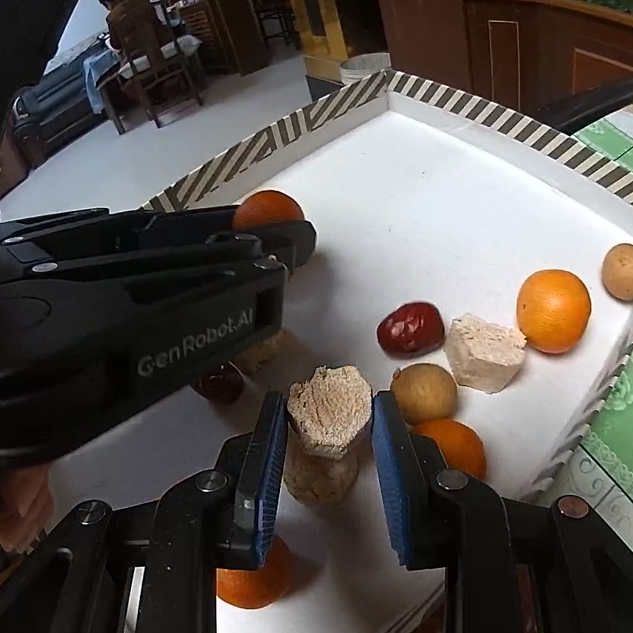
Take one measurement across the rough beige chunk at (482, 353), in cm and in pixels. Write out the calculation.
Actual size ≈ 2.7 cm
Edge pixels: (471, 388), (493, 323)
Apparent size = √((493 − 471)² + (388 − 323)²) = 69 px
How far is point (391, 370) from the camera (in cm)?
16.4
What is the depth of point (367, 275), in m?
0.196
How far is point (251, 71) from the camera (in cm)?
315.9
